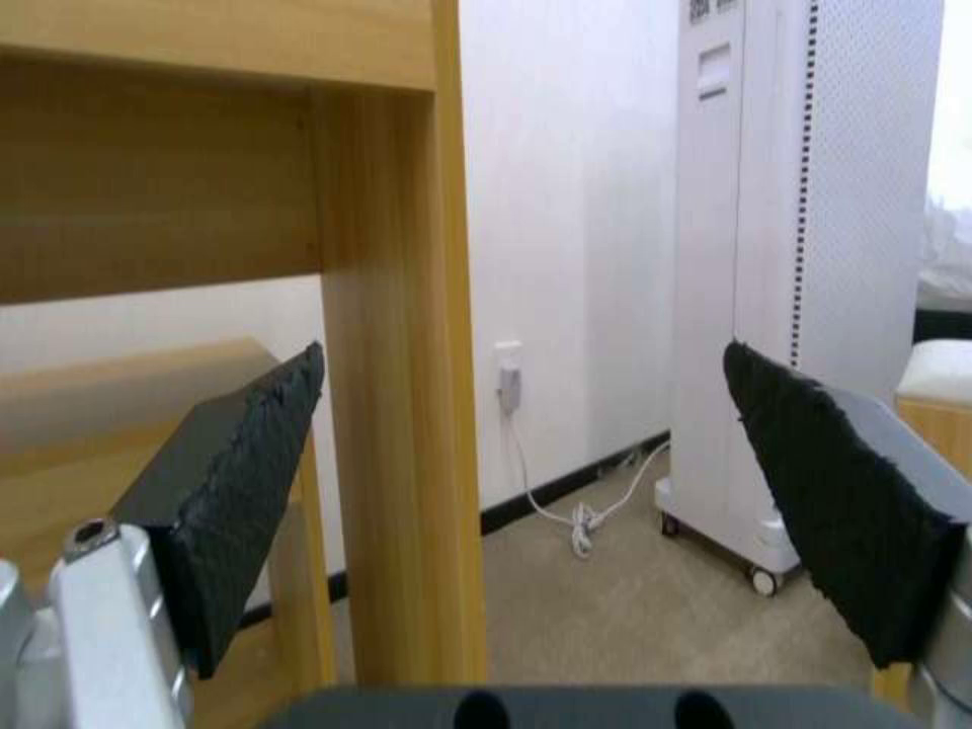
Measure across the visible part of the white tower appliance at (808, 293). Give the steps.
Real size ≈ 59.7 cm
Edges: (674, 286), (915, 299)
Size in pixels = √((915 − 674)² + (299 − 286)²) = 241 px
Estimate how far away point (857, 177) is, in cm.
98.4
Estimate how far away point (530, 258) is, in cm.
137.6
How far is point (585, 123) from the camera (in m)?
1.439
